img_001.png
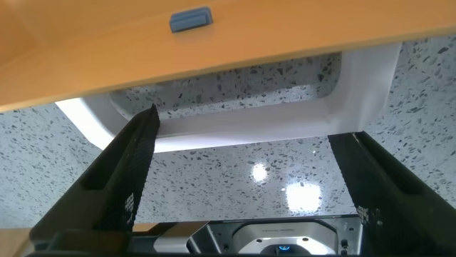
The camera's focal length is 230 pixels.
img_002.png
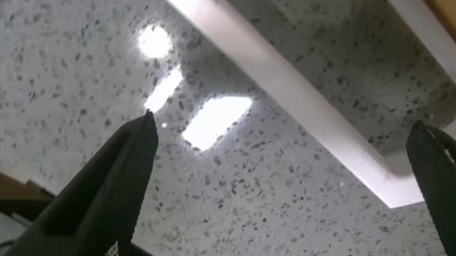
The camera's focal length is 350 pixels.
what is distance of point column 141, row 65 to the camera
6.3 inches
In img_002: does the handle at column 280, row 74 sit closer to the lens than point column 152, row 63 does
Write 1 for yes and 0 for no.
1
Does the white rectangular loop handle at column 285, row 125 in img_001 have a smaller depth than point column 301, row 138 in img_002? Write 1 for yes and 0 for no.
1
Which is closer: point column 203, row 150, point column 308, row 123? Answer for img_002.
point column 308, row 123
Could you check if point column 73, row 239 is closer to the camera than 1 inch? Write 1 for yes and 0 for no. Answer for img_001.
0
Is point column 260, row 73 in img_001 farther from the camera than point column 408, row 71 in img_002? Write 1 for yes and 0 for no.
0
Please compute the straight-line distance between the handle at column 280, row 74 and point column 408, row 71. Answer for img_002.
2.7 inches
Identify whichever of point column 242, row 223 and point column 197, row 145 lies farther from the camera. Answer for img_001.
point column 242, row 223
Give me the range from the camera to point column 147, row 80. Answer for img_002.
6.5 inches
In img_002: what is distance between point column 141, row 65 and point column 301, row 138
3.3 inches
